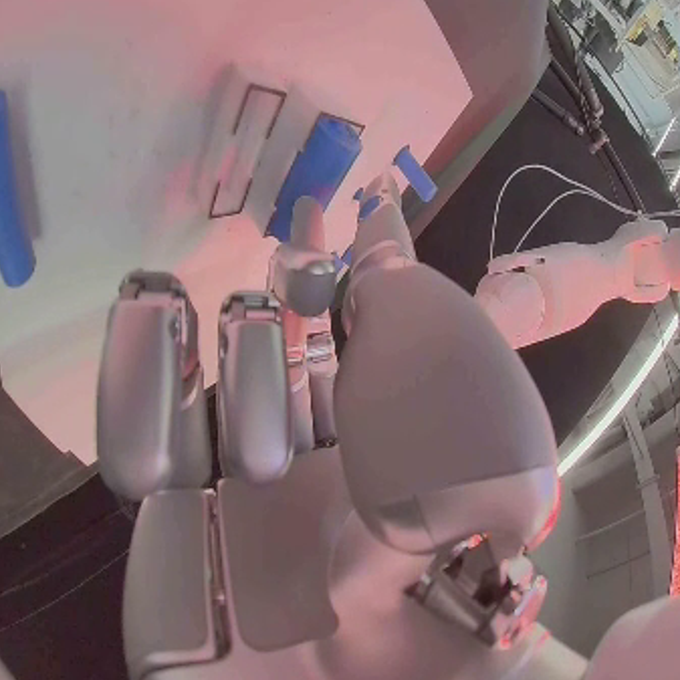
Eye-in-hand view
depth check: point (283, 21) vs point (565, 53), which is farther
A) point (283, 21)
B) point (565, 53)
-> B) point (565, 53)
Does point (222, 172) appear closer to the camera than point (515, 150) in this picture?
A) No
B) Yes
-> B) Yes
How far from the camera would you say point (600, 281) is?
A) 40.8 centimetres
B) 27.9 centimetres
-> B) 27.9 centimetres
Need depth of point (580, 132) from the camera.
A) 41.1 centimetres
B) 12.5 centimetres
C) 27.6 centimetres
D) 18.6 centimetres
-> A) 41.1 centimetres
